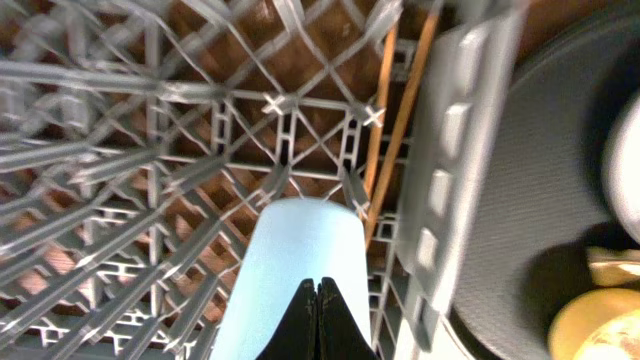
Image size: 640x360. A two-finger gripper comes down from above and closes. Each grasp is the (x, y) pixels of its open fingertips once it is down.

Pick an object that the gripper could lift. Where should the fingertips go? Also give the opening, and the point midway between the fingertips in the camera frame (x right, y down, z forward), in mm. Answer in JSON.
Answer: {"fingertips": [[206, 70], [206, 117]], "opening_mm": 33, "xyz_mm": [-81, -62, 231]}

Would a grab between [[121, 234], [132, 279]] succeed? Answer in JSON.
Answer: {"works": false, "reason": "misses"}

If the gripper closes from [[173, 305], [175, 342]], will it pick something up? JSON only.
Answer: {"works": false, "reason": "misses"}

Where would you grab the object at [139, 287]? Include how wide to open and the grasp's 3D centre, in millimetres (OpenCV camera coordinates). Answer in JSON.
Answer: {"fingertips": [[113, 285], [119, 327]], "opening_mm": 35, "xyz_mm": [-149, 92, 235]}

